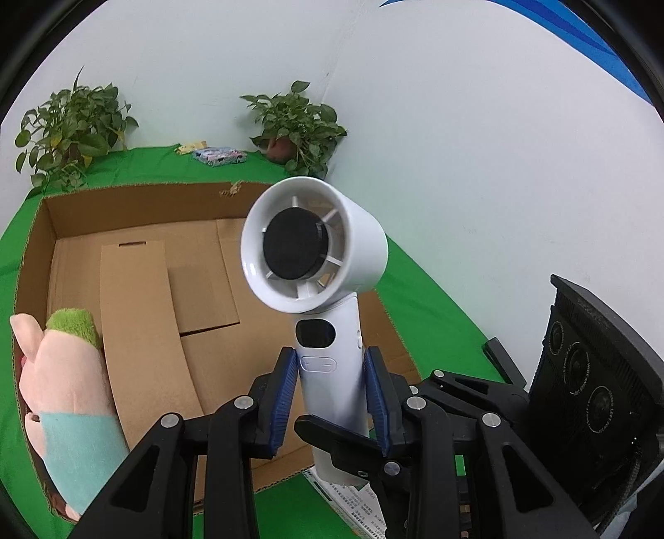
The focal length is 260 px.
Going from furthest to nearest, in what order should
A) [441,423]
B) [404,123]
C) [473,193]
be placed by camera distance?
[404,123]
[473,193]
[441,423]

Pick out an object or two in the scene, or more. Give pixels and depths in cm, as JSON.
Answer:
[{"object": "cardboard box", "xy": [137, 264], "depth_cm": 21.8}]

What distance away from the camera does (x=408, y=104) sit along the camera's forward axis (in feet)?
2.207

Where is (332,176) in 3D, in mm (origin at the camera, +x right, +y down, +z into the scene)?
(-1, -474, 1002)

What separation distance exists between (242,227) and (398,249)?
0.550 meters

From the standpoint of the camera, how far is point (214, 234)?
0.357 metres

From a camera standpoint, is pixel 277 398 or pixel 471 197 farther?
pixel 471 197

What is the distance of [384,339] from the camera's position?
0.336 m

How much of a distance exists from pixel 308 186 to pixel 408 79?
3.008 feet

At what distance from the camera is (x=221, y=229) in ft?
1.202

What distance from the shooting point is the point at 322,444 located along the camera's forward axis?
10.6 cm

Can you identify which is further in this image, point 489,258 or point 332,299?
point 489,258

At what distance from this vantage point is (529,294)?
20.46 inches

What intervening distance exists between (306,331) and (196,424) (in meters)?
0.063

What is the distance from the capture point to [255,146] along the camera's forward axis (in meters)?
1.034

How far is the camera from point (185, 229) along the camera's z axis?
0.333m

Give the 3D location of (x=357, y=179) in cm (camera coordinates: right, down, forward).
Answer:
(9.5, -41.5, 90.4)

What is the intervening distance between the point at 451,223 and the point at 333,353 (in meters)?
0.687
